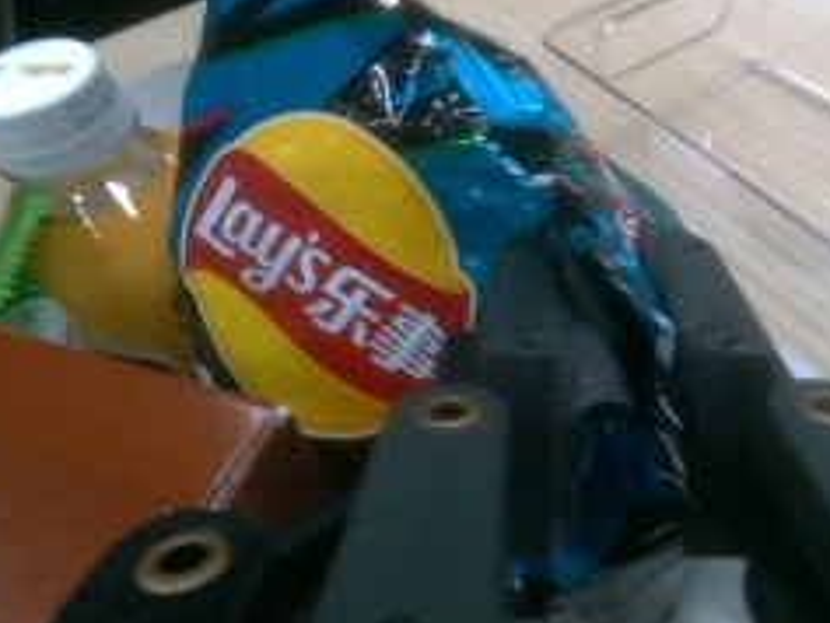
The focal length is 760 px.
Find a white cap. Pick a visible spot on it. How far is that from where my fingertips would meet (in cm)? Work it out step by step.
Where the fingertips would meet: pixel (588, 284), depth ≈ 11.2 cm
White cap: pixel (47, 106), depth ≈ 15.8 cm
Ahead = object depth − fingertip depth = 15.8 − 11.2 = 4.6 cm
Right of the fingertips ≈ -11.0 cm
Down from the fingertips ≈ -3.4 cm
Distance = √(ahead² + right² + down²) = √(4.6² + (-11.0)² + (-3.4)²) = 12.4 cm
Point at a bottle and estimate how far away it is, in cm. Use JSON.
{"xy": [89, 162], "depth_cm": 16.9}
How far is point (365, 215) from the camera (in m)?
0.120
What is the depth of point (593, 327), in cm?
9.3
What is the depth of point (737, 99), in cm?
40.9
